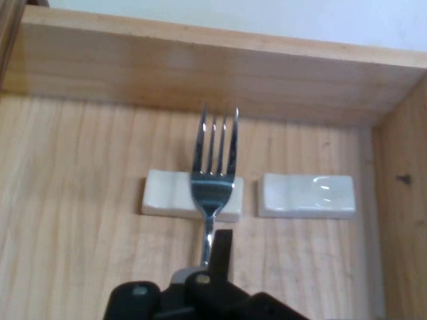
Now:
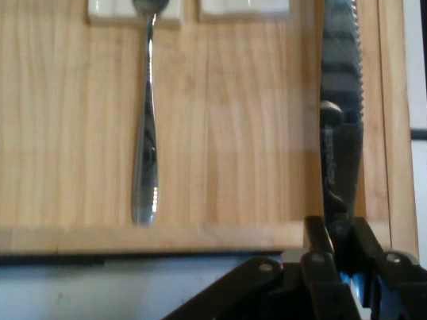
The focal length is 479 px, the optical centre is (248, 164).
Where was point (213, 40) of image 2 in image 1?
[272, 237]
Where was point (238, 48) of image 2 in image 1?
[298, 247]
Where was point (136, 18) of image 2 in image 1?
[194, 211]
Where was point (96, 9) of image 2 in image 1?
[152, 200]
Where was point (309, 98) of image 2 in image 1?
[375, 306]
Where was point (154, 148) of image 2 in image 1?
out of view
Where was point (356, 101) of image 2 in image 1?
moved
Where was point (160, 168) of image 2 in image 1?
out of view
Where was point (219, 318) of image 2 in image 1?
on the gripper
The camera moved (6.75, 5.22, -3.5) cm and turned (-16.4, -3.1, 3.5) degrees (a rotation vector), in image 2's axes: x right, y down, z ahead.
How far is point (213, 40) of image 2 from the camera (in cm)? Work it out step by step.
Same point in image 1: (272, 237)
Lens distortion: small
Corrected for the turn = (272, 237) rotated by (16.4, 3.1, -3.5) degrees = (298, 97)
Parallax in x = 298 - 213 = 85 px
Pixels from centre = 298 - 248 = 50 px
Depth = (focal length * move right - pixels from centre * move ahead) / parallax = (479 * 6.75 - 50 * (-3.5)) / 85 = (3233.25 - (-175)) / 85 = 3408.25 / 85 = 40.1 cm
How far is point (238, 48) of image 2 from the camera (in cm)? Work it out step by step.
Same point in image 1: (298, 247)
Lens distortion: small
Corrected for the turn = (298, 247) rotated by (16.4, 3.1, -3.5) degrees = (325, 105)
Parallax in x = 325 - 238 = 87 px
Pixels from centre = 325 - 248 = 77 px
Depth = (focal length * move right - pixels from centre * move ahead) / parallax = (479 * 6.75 - 77 * (-3.5)) / 87 = (3233.25 - (-269.5)) / 87 = 3502.75 / 87 = 40.3 cm
